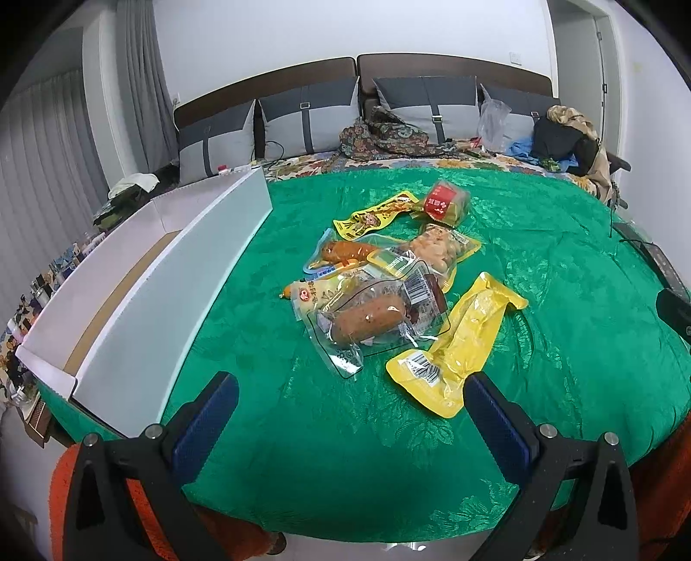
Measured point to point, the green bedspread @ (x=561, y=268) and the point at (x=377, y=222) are 11.2 inches apart.
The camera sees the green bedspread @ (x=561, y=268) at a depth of 11.0 inches.
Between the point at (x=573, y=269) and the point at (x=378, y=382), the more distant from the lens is the point at (x=573, y=269).
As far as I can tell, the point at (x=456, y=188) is 14.5 inches from the camera.
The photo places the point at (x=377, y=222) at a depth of 15.7 inches.
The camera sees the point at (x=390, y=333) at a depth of 8.4 inches.
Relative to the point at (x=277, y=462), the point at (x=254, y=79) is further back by 37.8 inches.
